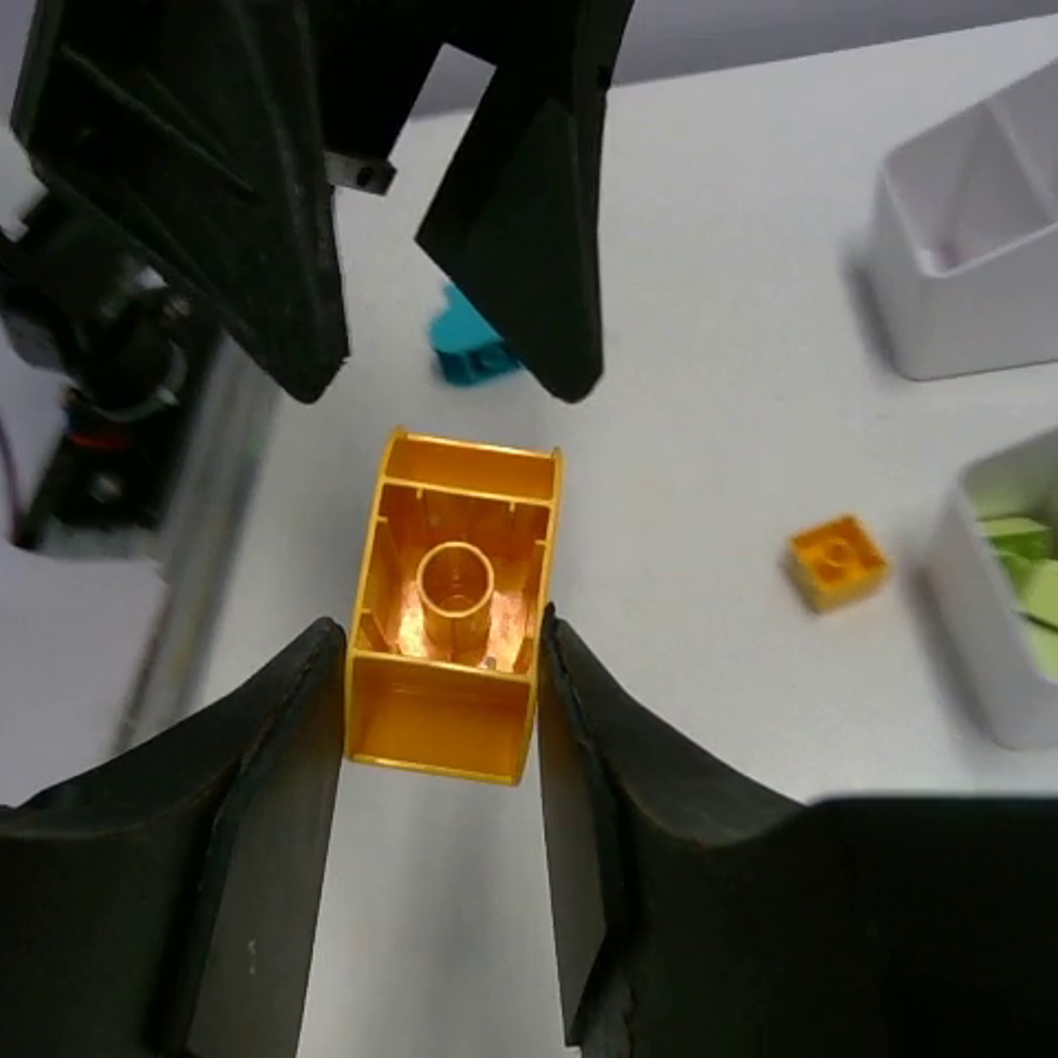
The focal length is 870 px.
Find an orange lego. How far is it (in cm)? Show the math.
Position in the image: (840, 567)
Endpoints: (797, 583), (873, 544)
Span in the image = sqrt((873 - 797)^2 + (583 - 544)^2) = 85 px
Actual span: about 3.7 cm
Depth = focal length * actual span / span in the image = 870 * 3.7 / 85 = 37.9 cm
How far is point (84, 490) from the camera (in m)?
0.525
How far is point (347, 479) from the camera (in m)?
0.496
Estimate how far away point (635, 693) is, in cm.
39.0
